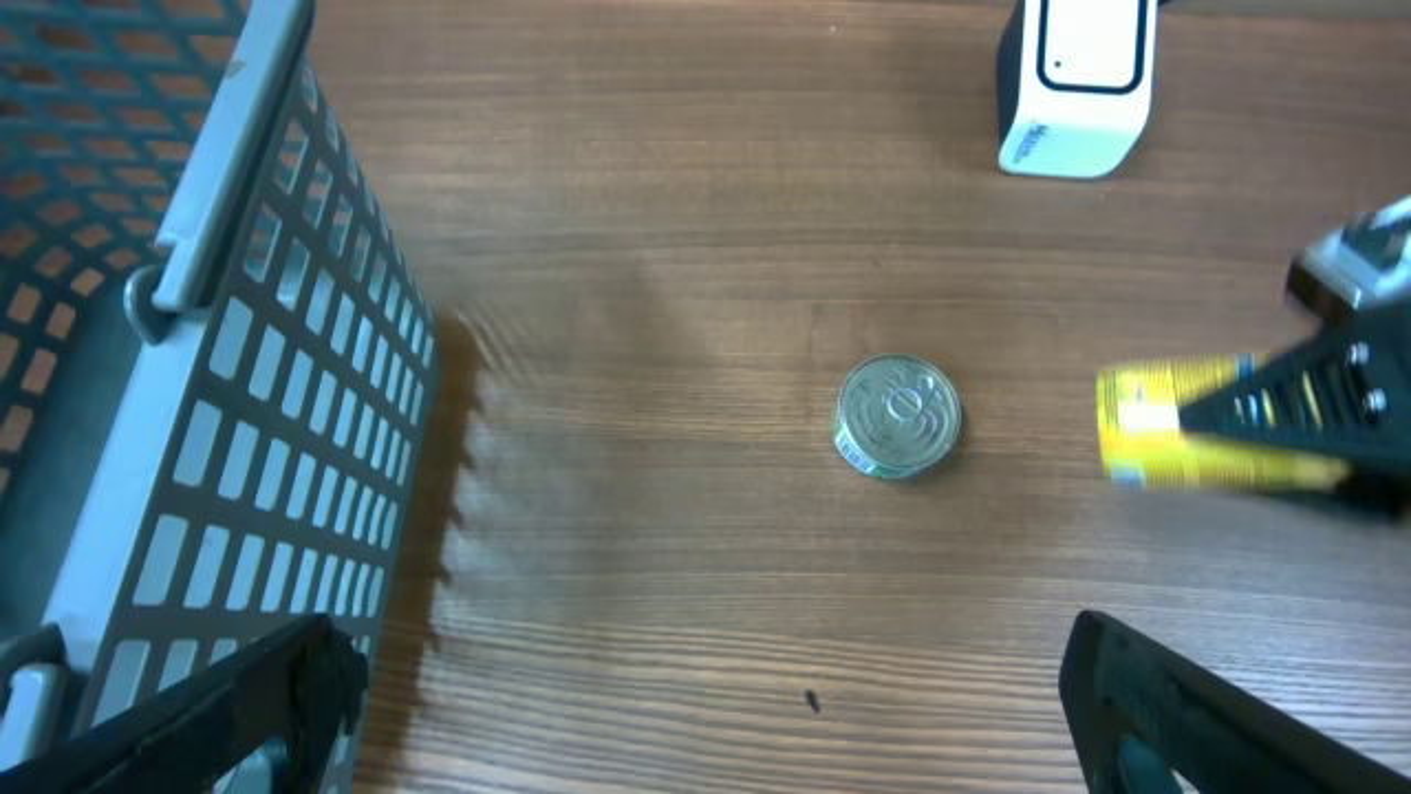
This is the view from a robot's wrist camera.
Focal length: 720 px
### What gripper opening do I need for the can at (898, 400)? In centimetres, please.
7.7 cm

